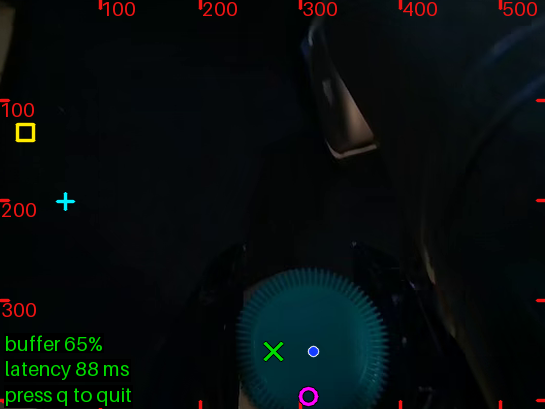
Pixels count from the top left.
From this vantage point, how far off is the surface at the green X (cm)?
8.0 centimetres

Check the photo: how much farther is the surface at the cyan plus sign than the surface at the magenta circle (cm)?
50.3 centimetres

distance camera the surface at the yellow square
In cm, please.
55.2 centimetres

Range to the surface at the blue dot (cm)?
7.9 centimetres

